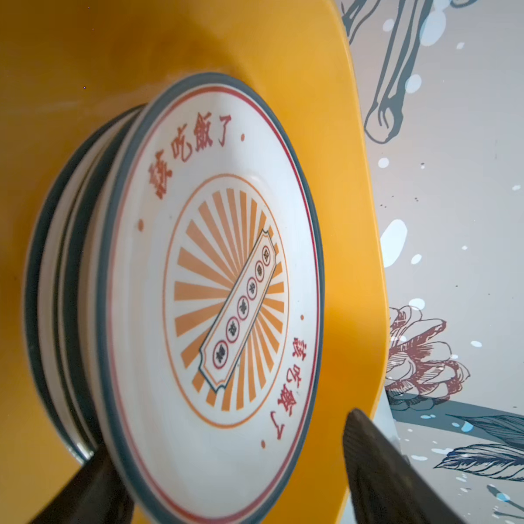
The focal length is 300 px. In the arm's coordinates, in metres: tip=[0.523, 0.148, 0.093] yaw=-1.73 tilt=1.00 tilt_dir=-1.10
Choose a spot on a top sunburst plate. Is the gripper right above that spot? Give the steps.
Top sunburst plate: at (224, 291)
Going straight down, the gripper lands at: (193, 406)
Error right in the image ≈ 0.025 m
Error up in the image ≈ 0.037 m
Image right, in the arm's axes = (cos(yaw), sin(yaw)) = (cos(-1.73), sin(-1.73)) = (-0.159, -0.987)
Image up, in the arm's axes = (-sin(yaw), cos(yaw)) = (0.987, -0.159)
Move = error right · image right + error up · image up = 0.025 · (-0.159, -0.987) + 0.037 · (0.987, -0.159) = (0.033, -0.031) m
Goal = tip + move = (0.523, 0.148) + (0.033, -0.031) = (0.556, 0.117) m
Length of the move = √(0.033² + (-0.031)²) = 0.045 m
Lined up (within 0.02 m)? 0.045 ≥ 0.02, so no
